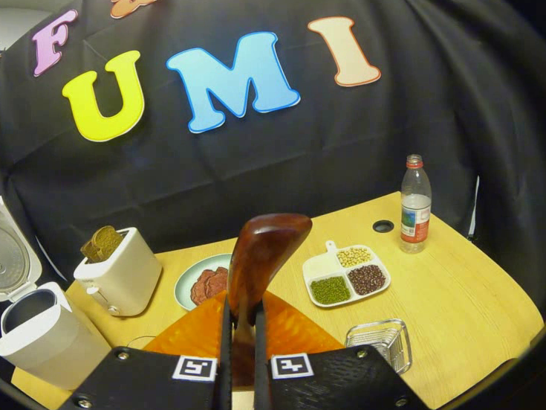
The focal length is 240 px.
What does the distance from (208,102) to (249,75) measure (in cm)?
14.7

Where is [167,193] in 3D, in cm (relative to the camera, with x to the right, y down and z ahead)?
(-32.5, -3.7, 68.7)

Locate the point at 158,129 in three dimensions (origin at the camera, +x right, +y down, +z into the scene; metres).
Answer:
(-0.331, -0.249, 0.609)

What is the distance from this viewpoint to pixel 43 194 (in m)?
0.610

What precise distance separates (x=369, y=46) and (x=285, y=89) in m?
0.354

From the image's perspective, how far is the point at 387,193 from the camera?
75.5cm

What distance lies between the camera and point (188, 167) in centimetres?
66.3

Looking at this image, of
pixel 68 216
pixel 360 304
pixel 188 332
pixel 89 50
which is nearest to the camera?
pixel 188 332

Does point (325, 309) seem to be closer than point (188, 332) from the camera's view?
No

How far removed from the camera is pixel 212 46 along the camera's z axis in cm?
53.5

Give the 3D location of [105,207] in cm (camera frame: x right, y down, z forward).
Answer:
(-57.3, 2.0, 67.8)

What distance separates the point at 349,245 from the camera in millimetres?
514

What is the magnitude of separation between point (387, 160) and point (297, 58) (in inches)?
17.91

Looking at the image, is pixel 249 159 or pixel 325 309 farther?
pixel 249 159

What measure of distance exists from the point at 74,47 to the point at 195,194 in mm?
792

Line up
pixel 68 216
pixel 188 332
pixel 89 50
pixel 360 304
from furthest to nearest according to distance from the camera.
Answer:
pixel 68 216, pixel 89 50, pixel 360 304, pixel 188 332

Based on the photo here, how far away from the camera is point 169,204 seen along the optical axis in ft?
2.301

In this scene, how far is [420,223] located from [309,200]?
0.387 m

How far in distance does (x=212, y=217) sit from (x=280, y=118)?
399 mm

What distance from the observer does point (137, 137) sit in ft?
1.992

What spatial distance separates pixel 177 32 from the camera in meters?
0.499

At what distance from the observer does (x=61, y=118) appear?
523mm

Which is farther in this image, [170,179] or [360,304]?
[170,179]
